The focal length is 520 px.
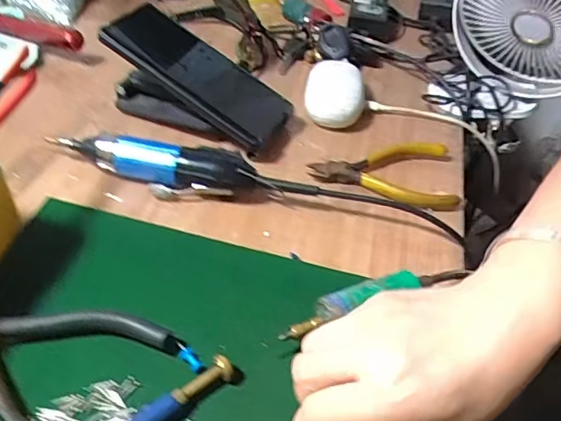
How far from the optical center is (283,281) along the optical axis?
351mm

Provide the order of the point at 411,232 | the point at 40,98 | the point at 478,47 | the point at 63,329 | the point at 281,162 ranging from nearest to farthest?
the point at 63,329, the point at 411,232, the point at 281,162, the point at 40,98, the point at 478,47

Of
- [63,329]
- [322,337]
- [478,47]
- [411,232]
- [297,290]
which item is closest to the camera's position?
[322,337]

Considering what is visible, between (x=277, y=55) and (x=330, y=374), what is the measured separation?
0.43m

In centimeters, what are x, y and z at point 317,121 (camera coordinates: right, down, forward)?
(3.5, -8.3, 48.7)

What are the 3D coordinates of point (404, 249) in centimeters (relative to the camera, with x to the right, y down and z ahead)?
(9.3, 2.9, 39.0)

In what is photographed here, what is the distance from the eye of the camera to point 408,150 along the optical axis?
46.3 centimetres

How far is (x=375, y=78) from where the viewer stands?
1.880 ft

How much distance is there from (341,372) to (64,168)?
0.30 meters

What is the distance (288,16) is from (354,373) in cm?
54.1

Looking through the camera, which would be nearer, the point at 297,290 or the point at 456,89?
the point at 297,290

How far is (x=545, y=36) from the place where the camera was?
1.629ft

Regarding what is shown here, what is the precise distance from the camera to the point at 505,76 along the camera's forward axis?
57.6 centimetres

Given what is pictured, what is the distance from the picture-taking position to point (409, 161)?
1.520 ft

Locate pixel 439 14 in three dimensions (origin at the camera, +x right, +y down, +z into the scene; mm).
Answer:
(210, -259, 686)

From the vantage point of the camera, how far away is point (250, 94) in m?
0.48

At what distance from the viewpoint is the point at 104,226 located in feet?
1.24

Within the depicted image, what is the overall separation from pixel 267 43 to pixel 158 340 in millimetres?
400

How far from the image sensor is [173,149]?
398mm

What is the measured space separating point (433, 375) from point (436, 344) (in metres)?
0.02

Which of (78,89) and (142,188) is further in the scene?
(78,89)

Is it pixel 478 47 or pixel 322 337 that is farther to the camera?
pixel 478 47

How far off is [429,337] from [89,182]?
11.90 inches
